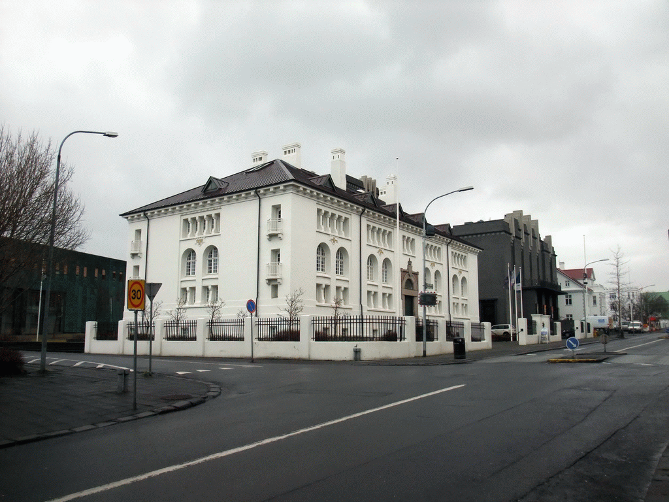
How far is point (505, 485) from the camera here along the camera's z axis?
214 inches

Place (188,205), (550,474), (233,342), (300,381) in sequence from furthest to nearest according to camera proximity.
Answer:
(188,205) → (233,342) → (300,381) → (550,474)

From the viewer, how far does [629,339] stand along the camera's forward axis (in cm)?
5706

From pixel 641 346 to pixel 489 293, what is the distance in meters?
35.9

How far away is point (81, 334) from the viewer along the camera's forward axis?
208 ft

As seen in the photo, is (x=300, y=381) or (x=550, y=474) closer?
(x=550, y=474)

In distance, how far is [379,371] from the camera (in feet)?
63.2

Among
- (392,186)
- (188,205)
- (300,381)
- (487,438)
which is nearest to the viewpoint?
(487,438)

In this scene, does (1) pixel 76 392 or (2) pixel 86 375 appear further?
(2) pixel 86 375

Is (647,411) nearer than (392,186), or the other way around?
(647,411)

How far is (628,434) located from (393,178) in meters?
52.4

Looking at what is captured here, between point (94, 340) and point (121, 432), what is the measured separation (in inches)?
1156

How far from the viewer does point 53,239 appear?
18.8 m

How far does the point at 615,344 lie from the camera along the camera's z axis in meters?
43.2

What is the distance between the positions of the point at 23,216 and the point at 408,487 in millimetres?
16640

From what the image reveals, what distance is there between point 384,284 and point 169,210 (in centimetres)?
1940

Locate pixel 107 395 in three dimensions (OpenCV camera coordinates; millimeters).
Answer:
(-5292, 3373, 12859)

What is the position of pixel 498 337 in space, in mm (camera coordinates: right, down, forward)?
(16241, 8590, 54750)

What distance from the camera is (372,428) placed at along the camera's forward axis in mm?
8391

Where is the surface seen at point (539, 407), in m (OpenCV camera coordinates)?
(3.70, 2.83, 9.98)

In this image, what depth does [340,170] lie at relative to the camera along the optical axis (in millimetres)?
49344

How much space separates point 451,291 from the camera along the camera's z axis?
5969cm

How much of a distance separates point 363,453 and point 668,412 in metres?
6.13
